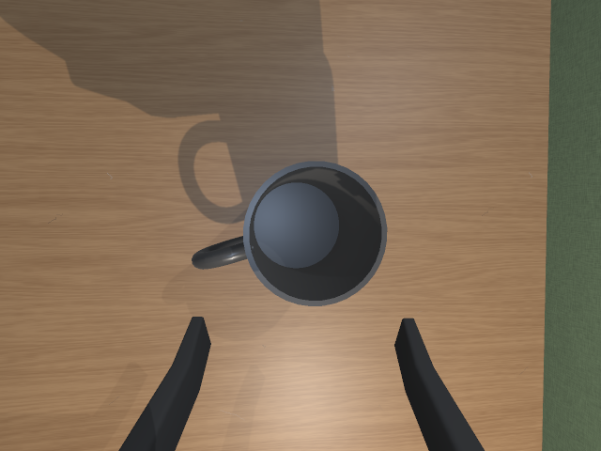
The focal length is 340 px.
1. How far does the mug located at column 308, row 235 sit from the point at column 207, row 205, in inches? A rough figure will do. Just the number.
3
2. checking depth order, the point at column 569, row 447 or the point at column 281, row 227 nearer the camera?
point at column 281, row 227
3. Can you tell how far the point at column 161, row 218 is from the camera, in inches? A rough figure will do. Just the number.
11
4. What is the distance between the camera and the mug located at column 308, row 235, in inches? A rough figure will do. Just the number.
11
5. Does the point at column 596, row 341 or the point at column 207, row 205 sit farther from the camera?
point at column 596, row 341
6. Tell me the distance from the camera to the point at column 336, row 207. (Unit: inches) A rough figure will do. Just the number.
11
